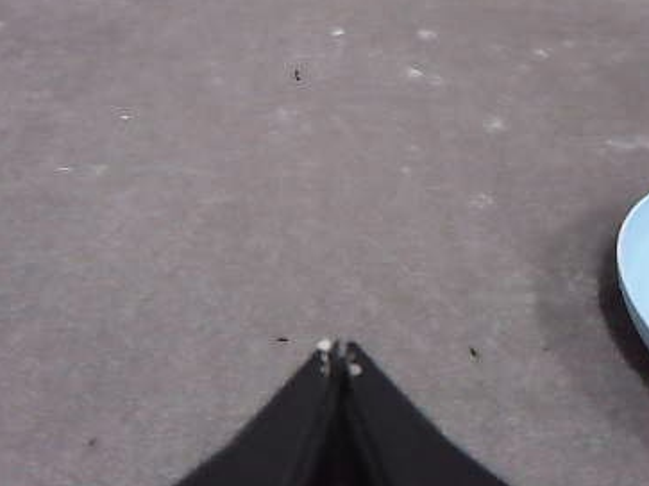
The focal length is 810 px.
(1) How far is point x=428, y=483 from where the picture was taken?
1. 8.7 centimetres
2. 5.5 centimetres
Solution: 1
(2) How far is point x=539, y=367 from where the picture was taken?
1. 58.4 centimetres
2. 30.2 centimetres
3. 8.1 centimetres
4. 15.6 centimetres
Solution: 2
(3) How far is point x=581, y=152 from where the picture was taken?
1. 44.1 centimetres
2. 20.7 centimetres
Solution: 1
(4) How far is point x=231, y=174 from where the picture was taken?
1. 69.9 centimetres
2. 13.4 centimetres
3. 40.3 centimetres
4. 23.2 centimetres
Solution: 3
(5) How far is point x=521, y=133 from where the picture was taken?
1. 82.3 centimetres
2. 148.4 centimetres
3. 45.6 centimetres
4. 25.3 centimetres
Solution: 3
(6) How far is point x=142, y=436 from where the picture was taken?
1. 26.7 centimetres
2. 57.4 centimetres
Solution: 1
